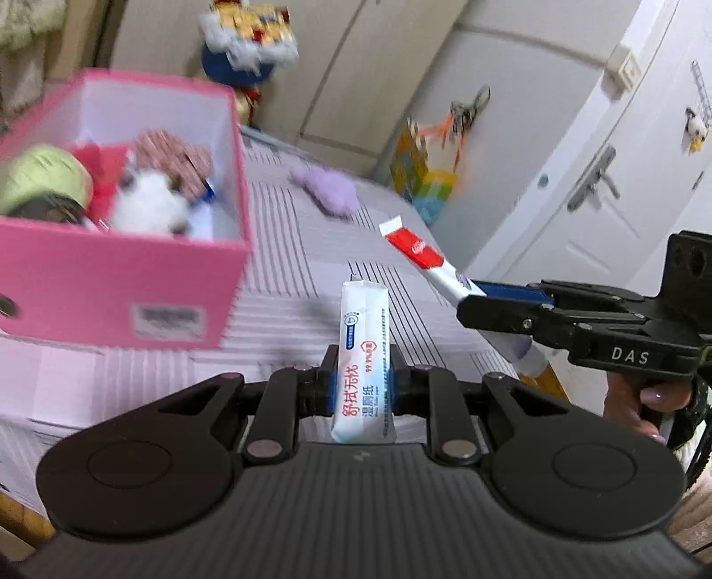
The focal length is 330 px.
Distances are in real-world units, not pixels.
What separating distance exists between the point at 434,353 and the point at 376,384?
0.805 ft

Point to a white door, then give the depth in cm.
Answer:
[592,192], 71.6 cm

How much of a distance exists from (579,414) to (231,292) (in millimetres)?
183

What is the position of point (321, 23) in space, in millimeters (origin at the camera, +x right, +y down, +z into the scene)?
(-117, -775, 805)

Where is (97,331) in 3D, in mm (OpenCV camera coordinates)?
(-173, 37, 167)

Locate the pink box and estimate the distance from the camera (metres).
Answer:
[116,290], 0.151 metres

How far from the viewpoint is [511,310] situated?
0.158 metres

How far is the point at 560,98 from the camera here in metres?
0.617

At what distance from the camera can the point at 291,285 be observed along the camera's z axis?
327mm

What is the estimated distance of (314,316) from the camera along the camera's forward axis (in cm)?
31.0

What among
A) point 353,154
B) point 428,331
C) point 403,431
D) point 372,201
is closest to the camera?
point 403,431

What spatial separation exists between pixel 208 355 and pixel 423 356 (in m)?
0.215

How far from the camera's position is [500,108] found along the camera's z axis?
2.588ft

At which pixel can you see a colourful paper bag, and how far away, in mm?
[421, 176], 853 mm

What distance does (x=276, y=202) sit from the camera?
421 millimetres

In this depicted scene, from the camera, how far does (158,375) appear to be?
0.194 meters

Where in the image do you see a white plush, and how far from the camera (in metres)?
[149, 205], 0.214 metres

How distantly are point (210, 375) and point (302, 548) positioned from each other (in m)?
0.211

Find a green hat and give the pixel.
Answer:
(45,183)

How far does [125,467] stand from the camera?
0.144ft

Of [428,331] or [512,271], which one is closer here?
[428,331]

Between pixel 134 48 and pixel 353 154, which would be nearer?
pixel 134 48
